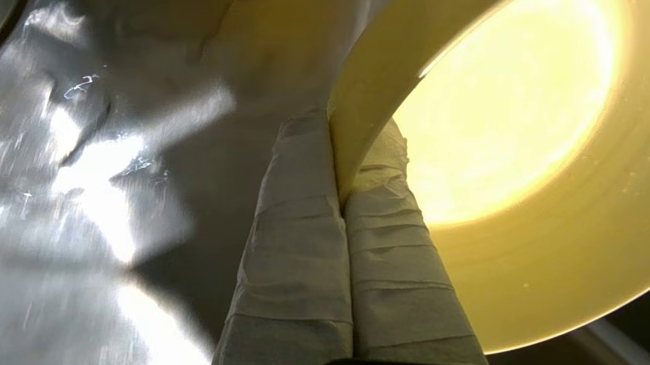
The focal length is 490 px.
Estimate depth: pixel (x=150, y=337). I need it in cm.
That's 23.8 cm.
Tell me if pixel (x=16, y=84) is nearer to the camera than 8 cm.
No.
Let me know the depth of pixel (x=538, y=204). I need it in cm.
Looks like 19.8 cm.
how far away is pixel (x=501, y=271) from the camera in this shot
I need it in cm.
19.4 cm or so.
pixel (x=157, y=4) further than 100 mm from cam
Yes.
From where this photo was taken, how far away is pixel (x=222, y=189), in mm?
The depth is 215 mm.
